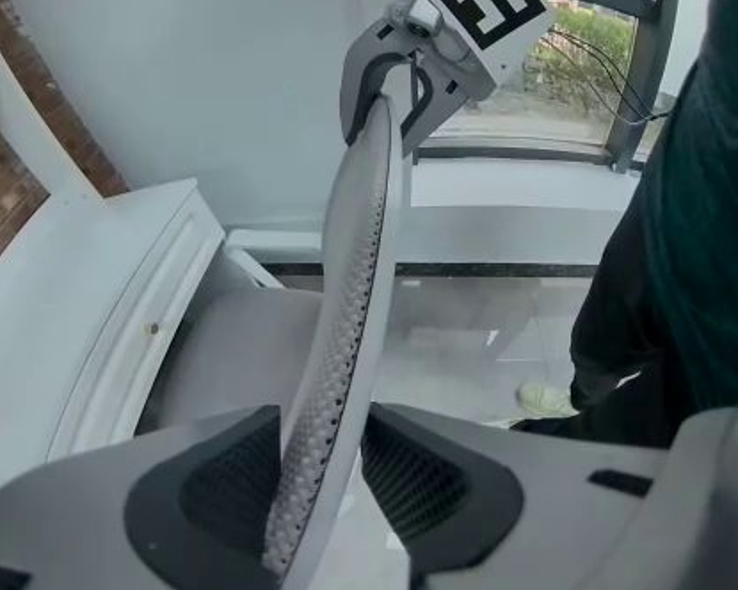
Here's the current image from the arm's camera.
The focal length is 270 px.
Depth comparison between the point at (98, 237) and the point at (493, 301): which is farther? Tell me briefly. The point at (493, 301) is further.
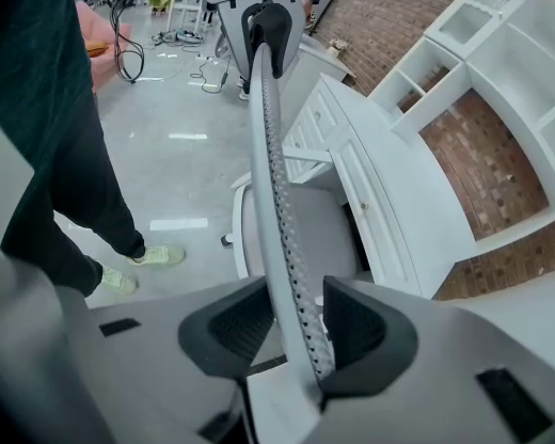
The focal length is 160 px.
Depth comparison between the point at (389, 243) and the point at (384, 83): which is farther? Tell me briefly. The point at (384, 83) is further.
